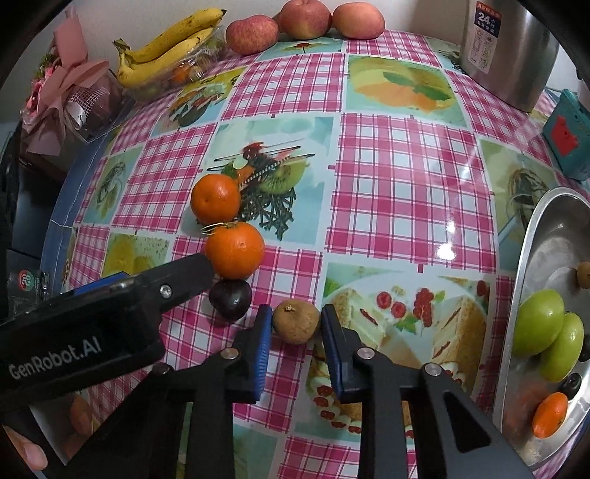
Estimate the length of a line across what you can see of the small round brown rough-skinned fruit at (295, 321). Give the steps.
Real size ≈ 2.3 cm
Edge pixels: (292, 343), (299, 299)
Apparent size = √((299 − 292)² + (343 − 299)²) = 45 px
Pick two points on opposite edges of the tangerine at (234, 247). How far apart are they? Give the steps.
Real size ≈ 3.2 cm
Edge pixels: (222, 225), (250, 274)
Apparent size = √((250 − 222)² + (274 − 225)²) = 56 px
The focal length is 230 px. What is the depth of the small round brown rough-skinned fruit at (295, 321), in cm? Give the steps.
Distance = focal length × real size ÷ apparent size = 230 × 2.3 ÷ 45 = 11.8 cm
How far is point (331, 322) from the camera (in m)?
0.102
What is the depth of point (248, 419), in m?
0.120
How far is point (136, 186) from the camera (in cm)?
20.6
